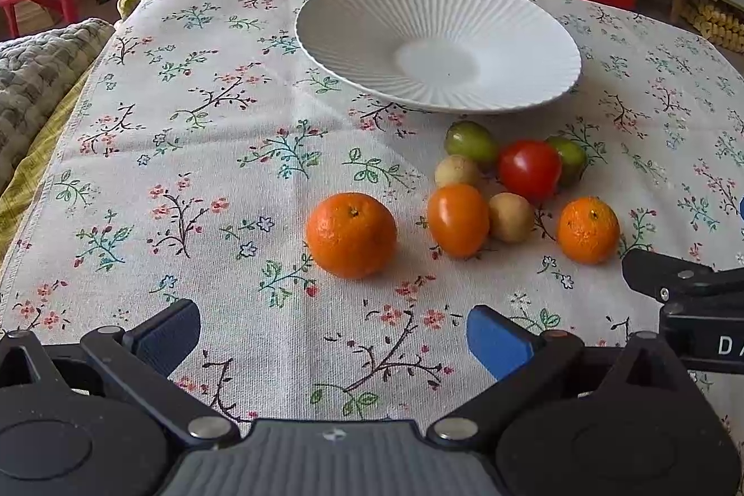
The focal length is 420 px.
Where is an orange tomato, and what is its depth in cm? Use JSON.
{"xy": [457, 209], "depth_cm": 19.8}
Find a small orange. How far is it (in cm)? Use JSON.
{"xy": [351, 229], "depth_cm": 18.3}
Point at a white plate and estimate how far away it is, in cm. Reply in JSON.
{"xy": [429, 40], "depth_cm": 32.1}
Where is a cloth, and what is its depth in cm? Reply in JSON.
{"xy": [204, 138], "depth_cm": 26.3}
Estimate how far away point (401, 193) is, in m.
0.233
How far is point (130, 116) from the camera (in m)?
0.283
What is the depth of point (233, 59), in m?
0.321
